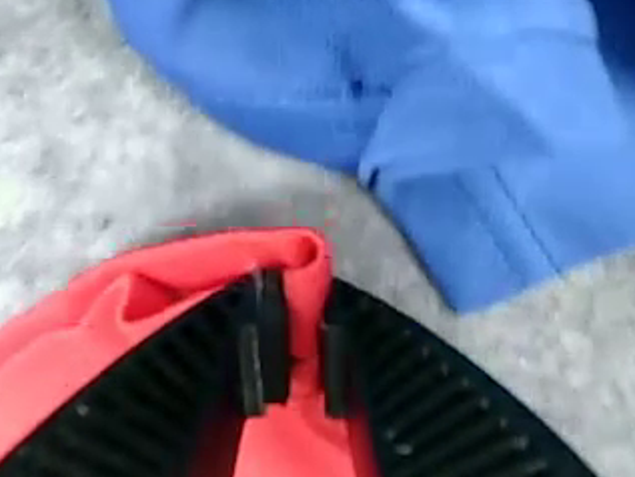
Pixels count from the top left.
(1) How far does the camera sit from the red shirt at pixel (179, 285)? A rough figure will do. Use a full sentence.
Solution: Seen from the camera, the red shirt at pixel (179, 285) lies at a depth of 146 mm.
(2) Measure how far the spot at pixel (63, 117) and the red shirt at pixel (179, 285) are from each other. A rough figure will do. Use a full sentence.
Solution: Taking depth into account, the spot at pixel (63, 117) and the red shirt at pixel (179, 285) are 32 mm apart.
(3) Tell me by how much the spot at pixel (583, 299) is farther from the camera than the spot at pixel (189, 409). A rough figure will do. Use a full sentence.
Solution: The front-to-back separation from the spot at pixel (189, 409) back to the spot at pixel (583, 299) is 52 mm.
(4) What's the distance from my viewpoint to the spot at pixel (463, 259)? A rough figure will do. Use a full sentence.
Solution: From where the picture was taken, the spot at pixel (463, 259) is about 145 mm away.
(5) What's the distance from my viewpoint to the spot at pixel (149, 125)? A rough figure will do. Use a full sentence.
Solution: The camera is separated from the spot at pixel (149, 125) by 138 mm.
(6) Give the depth of the spot at pixel (139, 195) relative to the camera. A rough figure will do. Use a full sentence.
Solution: Along the camera's viewing axis, the spot at pixel (139, 195) is 144 mm out.
(7) How far away does the spot at pixel (357, 123) sit from the point where this was shot? A rough figure will do. Use a full sentence.
Solution: By my estimate, the spot at pixel (357, 123) is 131 mm from the camera.
(8) How far away from the viewer does the spot at pixel (63, 117) sit? A rough figure will do. Tell me briefly.
Solution: The depth of the spot at pixel (63, 117) is 137 mm.
